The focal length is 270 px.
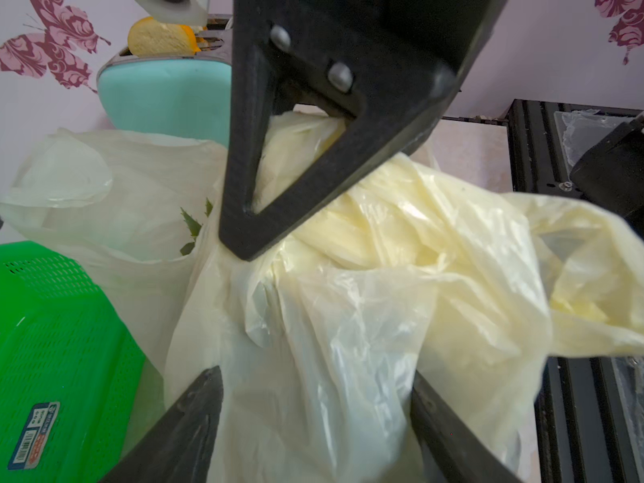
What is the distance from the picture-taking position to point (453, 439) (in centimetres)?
6.8

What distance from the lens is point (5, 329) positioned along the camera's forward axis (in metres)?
0.330

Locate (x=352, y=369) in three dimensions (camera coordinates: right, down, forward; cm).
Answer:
(0.9, 3.5, 8.1)

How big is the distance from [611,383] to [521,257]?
334mm

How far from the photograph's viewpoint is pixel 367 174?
0.258ft

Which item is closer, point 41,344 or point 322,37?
point 322,37

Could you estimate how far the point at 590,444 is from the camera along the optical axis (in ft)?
0.880

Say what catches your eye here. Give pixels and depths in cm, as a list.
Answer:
- bag (304, 151): 8.2 cm

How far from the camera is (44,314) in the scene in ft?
1.152

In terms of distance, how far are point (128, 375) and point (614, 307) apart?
363mm

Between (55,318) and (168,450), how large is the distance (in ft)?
1.437

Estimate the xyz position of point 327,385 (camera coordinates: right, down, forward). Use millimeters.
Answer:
(1, 40, 81)

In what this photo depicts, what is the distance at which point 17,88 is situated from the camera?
376 mm

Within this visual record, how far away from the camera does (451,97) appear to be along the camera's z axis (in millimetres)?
68

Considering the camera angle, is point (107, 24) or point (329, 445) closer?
point (329, 445)

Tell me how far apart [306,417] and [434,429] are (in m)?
0.035

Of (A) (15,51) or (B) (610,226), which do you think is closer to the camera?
(B) (610,226)

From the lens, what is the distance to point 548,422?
0.915ft
